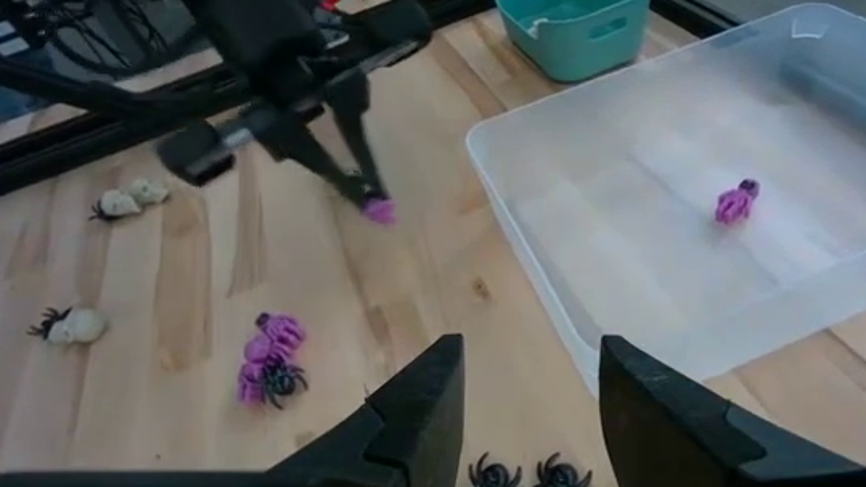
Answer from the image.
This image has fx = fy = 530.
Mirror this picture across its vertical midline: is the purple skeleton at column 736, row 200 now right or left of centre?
Left.
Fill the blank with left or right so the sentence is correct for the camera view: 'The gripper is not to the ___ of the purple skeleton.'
Right.
